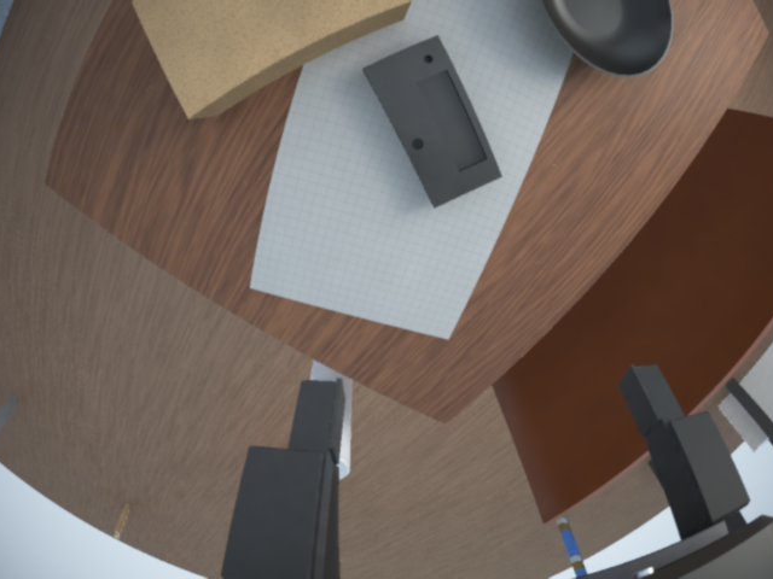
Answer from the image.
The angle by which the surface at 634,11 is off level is 30 degrees.
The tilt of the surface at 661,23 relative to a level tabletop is 53 degrees.
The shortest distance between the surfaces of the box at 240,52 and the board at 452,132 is 3.0 cm.
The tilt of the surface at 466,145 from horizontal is 0 degrees.
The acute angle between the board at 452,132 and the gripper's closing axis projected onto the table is 63 degrees.
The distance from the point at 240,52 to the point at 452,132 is 20.7 cm.
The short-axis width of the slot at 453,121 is 3.2 cm.
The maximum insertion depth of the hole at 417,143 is 0.9 cm.
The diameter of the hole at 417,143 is 1.1 cm.
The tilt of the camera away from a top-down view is 28 degrees.
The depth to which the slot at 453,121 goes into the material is 0.6 cm.
